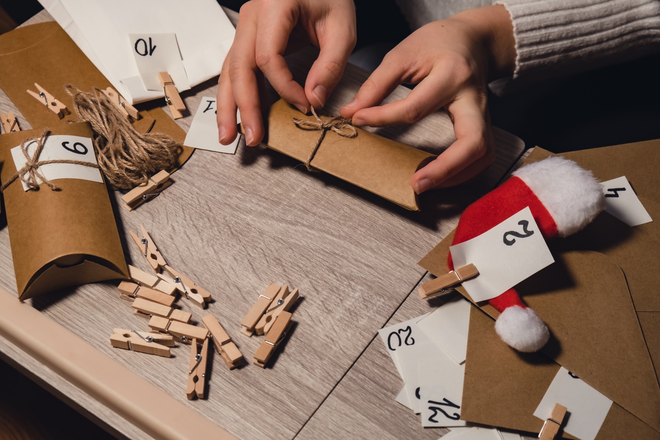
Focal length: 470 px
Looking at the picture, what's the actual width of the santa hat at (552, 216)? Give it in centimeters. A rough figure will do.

6 centimeters, roughly.

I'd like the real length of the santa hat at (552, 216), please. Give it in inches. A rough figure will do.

Estimated 4 inches.

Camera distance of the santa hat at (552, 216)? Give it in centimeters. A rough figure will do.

It's roughly 23 centimeters from the lens.

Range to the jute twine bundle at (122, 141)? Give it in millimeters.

289 millimeters or so.

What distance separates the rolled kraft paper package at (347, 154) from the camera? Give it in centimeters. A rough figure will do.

Looks like 27 centimeters.

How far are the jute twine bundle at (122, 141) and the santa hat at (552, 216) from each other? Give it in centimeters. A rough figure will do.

Looks like 25 centimeters.

